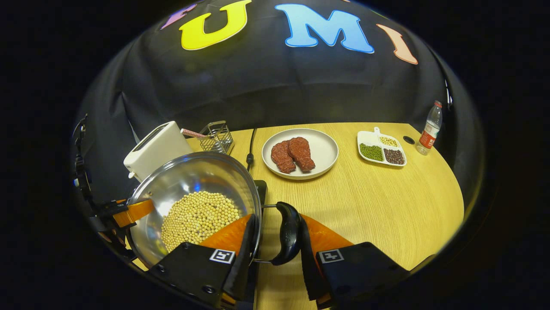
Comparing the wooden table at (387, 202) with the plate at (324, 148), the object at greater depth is the plate.
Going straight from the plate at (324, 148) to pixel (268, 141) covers 164 millimetres.
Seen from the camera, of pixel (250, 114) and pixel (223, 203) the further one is pixel (250, 114).
